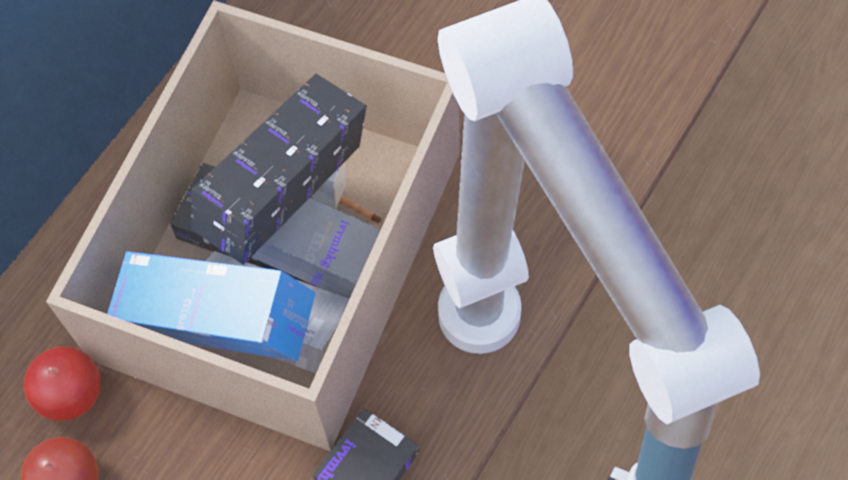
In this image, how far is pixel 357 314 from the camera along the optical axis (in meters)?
1.331

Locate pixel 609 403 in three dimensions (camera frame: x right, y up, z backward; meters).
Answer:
(0.298, -0.262, -2.082)

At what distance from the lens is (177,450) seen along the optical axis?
143.2cm

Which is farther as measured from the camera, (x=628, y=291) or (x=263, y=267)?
(x=263, y=267)

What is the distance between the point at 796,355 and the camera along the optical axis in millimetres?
2109

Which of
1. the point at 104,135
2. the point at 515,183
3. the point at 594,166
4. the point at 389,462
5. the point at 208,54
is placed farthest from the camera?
the point at 104,135

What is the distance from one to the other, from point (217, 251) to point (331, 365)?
29.8 cm

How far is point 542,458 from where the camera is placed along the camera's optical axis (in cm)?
204.6

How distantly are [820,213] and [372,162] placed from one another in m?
0.979

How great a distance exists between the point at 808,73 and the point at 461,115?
98.9cm

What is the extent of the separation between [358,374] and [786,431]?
90.8 centimetres

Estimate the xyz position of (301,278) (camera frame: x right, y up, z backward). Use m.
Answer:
(-0.139, -0.044, -1.471)

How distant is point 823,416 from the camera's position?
2.063m

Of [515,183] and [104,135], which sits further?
[104,135]

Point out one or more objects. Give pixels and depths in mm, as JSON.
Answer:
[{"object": "box", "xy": [277, 168], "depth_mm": 1344}]

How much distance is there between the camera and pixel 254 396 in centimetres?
134.4

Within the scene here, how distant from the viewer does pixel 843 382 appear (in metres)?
2.086

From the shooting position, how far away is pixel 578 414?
207.6cm
